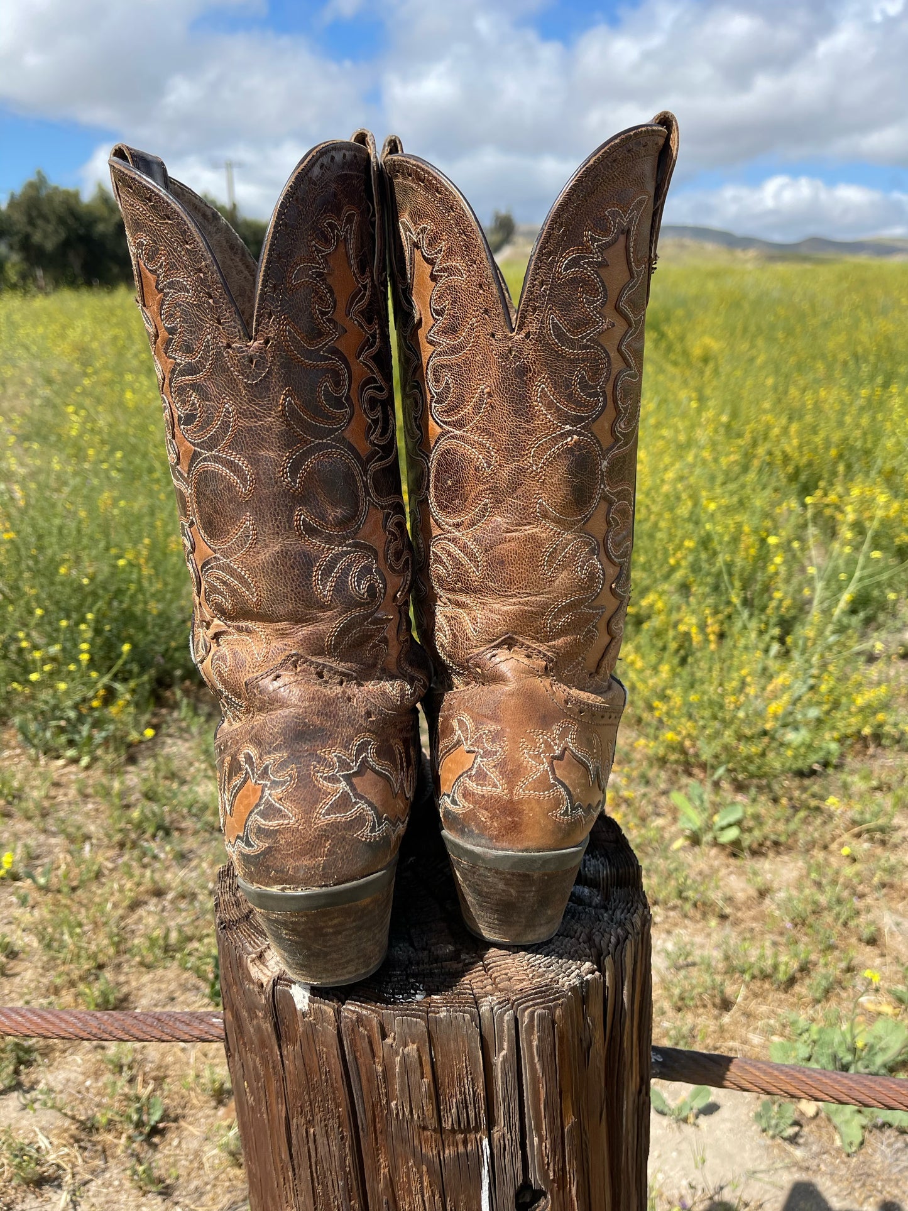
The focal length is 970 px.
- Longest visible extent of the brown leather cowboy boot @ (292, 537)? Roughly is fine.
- 33cm
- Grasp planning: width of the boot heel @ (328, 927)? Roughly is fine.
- 5cm
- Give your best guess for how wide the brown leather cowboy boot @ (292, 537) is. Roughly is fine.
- 9cm
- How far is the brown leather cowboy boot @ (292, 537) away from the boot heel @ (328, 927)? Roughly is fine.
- 16cm
